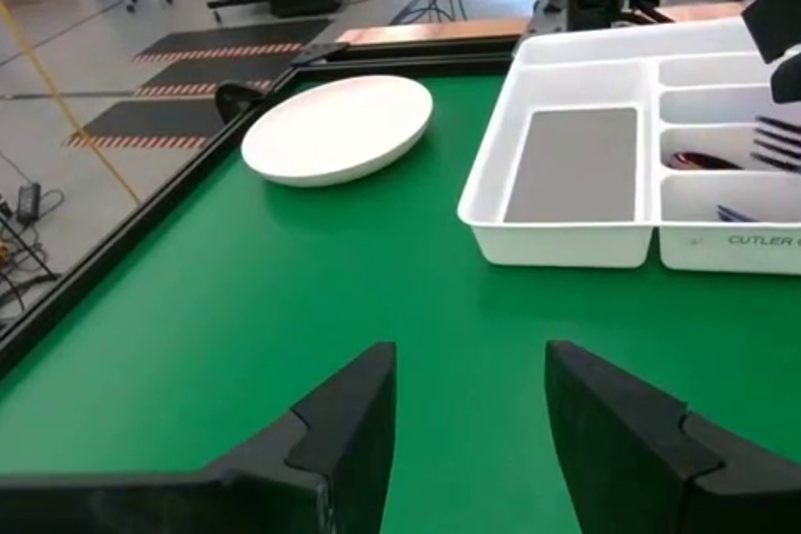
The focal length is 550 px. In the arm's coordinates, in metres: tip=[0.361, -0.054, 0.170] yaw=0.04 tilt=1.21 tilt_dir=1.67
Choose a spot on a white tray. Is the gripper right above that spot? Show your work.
White tray: at (574, 189)
Going straight down, the gripper lands: below the picture
Error right in the picture ~ 0.083 m
Error up in the picture ~ 0.313 m
Picture right, in the arm's axes = (cos(yaw), sin(yaw)) = (cos(0.04), sin(0.04)) = (0.999, 0.040)
Picture up, in the arm's axes = (-sin(yaw), cos(yaw)) = (-0.040, 0.999)
Move = error right * picture right + error up * picture up = 0.083 * (0.999, 0.040) + 0.313 * (-0.040, 0.999) = (0.070, 0.316) m
New position = tip + move = (0.361, -0.054) + (0.070, 0.316) = (0.431, 0.262) m
Distance to move = sqrt(0.070**2 + 0.316**2) = 0.324 m
Lined up (within 0.02 m)? 0.324 >= 0.02, so no
